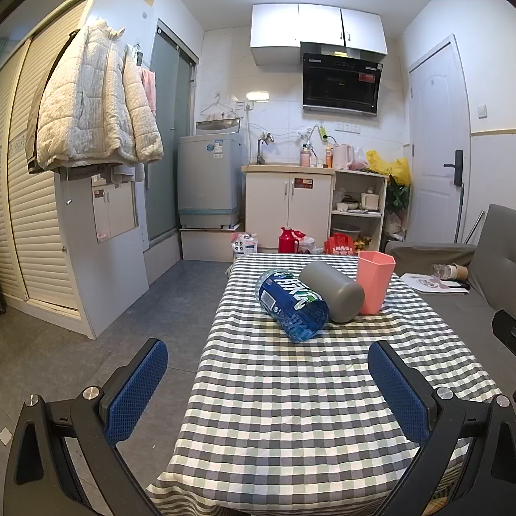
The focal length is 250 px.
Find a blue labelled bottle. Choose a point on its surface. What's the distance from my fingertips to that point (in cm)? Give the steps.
Where the fingertips would meet: pixel (266, 335), depth ≈ 13.1 cm
Blue labelled bottle: pixel (290, 301), depth ≈ 31.3 cm
Ahead = object depth - fingertip depth = 31.3 - 13.1 = 18.2 cm
Right of the fingertips ≈ 3.1 cm
Down from the fingertips ≈ 0.4 cm
Distance = sqrt(ahead^2 + right^2 + down^2) = sqrt(18.2^2 + 3.1^2 + 0.4^2) = 18.5 cm
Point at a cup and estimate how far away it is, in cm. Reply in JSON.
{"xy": [376, 267], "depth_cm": 35.2}
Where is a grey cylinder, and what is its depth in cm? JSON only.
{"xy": [340, 293], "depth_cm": 34.5}
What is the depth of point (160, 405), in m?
0.719
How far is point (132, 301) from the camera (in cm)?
136.9
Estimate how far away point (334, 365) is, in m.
0.282
